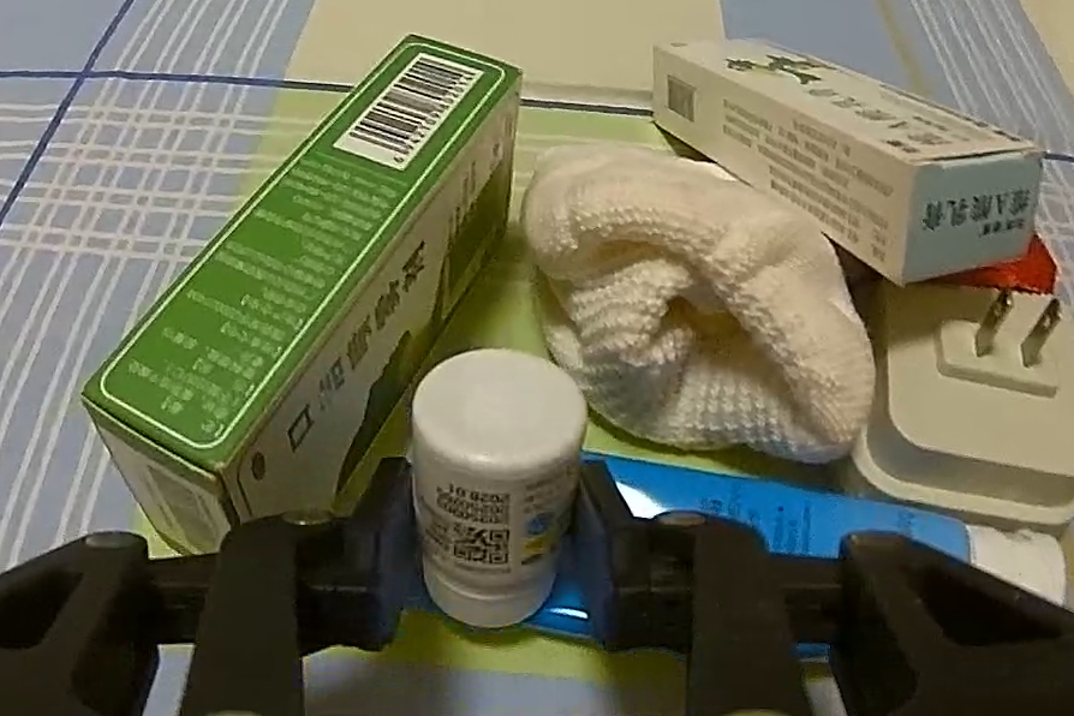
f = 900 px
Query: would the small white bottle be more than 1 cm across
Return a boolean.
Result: true
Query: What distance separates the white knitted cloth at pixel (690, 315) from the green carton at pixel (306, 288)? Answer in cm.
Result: 7.8 cm
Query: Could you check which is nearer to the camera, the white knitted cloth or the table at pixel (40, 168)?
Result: the white knitted cloth
